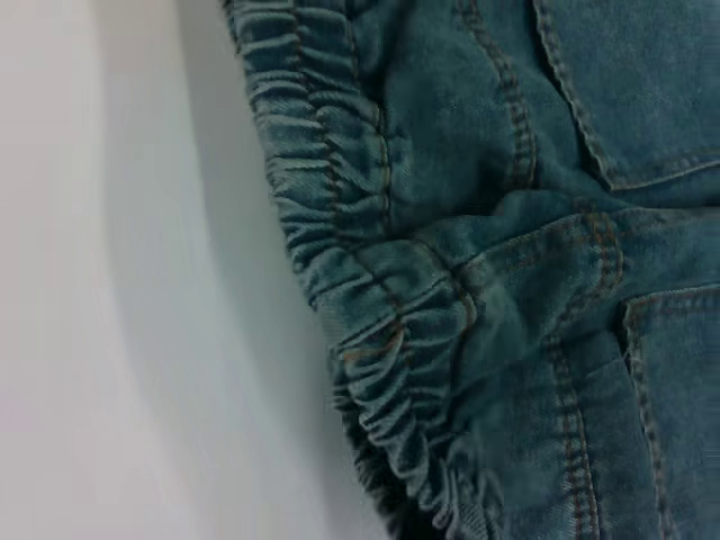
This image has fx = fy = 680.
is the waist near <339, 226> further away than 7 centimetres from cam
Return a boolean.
True
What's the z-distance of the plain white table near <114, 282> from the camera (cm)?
17.7 centimetres.
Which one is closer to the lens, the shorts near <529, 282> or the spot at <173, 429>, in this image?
The spot at <173, 429>.
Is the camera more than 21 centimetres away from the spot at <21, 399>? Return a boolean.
False
